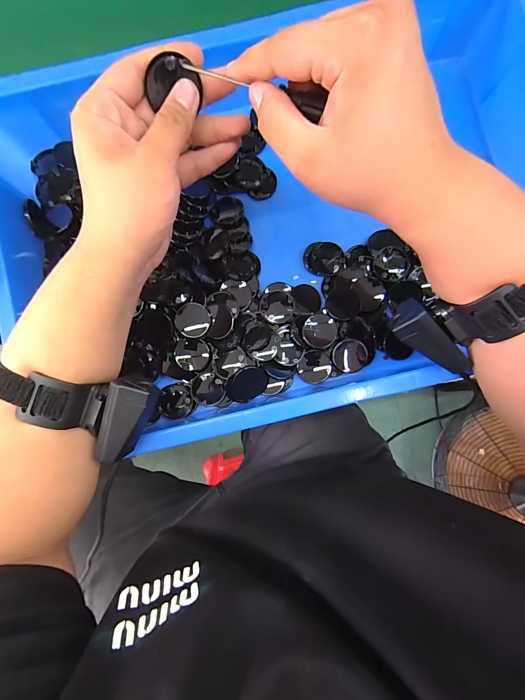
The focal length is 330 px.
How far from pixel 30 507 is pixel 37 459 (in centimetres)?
3.7

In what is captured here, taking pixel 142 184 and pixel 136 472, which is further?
pixel 136 472

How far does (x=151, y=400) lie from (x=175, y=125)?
19.2 cm

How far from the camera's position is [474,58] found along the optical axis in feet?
1.289

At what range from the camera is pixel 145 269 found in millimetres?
257

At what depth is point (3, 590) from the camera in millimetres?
211

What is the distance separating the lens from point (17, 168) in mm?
362

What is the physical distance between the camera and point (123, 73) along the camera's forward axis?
0.218 meters

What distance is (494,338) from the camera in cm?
23.2

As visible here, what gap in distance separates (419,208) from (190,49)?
0.184 metres

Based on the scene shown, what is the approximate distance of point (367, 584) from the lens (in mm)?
204

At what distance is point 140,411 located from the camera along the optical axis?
0.803ft

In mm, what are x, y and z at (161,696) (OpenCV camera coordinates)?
(-55, 188, 164)

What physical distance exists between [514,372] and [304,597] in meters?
0.220

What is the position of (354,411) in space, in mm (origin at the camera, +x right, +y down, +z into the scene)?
(153, 105, 539)

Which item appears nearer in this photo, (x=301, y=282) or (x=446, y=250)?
(x=446, y=250)

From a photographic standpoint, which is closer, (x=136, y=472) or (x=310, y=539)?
(x=310, y=539)

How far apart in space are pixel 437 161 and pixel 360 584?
0.263 meters

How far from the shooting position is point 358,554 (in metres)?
0.227

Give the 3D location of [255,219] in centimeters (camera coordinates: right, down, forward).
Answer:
(-0.8, -14.8, 38.6)

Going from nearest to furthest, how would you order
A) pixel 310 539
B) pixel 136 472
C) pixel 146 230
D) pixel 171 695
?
pixel 171 695 → pixel 146 230 → pixel 310 539 → pixel 136 472

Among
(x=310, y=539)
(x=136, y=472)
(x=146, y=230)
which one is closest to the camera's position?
(x=146, y=230)

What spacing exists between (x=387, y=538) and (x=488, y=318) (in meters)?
0.170
